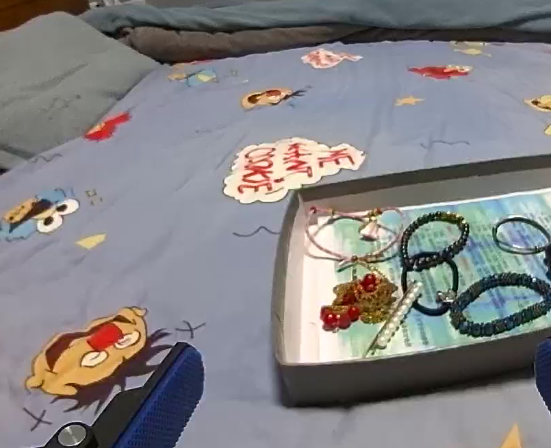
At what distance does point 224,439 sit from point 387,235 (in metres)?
0.199

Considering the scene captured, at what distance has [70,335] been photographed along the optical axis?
27.9cm

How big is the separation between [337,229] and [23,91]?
29.36 inches

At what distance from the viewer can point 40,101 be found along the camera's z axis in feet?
2.359

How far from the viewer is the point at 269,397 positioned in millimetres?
211

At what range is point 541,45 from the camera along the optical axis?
92.6 centimetres

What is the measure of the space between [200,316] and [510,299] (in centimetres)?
20.6

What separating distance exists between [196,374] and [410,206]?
27.6 cm

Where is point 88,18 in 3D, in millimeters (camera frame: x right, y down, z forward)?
(-673, -676, 1219)

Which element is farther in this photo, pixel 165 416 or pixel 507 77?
pixel 507 77

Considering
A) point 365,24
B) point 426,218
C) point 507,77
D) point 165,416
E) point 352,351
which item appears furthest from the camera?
point 365,24

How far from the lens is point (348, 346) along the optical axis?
0.766 feet

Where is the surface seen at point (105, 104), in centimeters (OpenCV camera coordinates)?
(-37.7, -24.9, 83.3)

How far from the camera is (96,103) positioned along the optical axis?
0.815 m

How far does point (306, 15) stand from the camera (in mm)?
1099

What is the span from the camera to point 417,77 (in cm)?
72.4

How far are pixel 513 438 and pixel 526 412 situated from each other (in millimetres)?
16

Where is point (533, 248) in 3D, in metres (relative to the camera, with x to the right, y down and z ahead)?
(0.183, 0.018, 0.261)

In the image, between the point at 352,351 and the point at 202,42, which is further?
the point at 202,42

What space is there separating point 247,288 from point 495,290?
170mm

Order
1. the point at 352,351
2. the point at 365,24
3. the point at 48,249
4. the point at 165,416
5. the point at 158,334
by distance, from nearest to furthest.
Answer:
the point at 165,416, the point at 352,351, the point at 158,334, the point at 48,249, the point at 365,24

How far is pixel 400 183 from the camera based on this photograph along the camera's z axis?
338 millimetres

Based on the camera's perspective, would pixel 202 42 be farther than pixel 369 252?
Yes
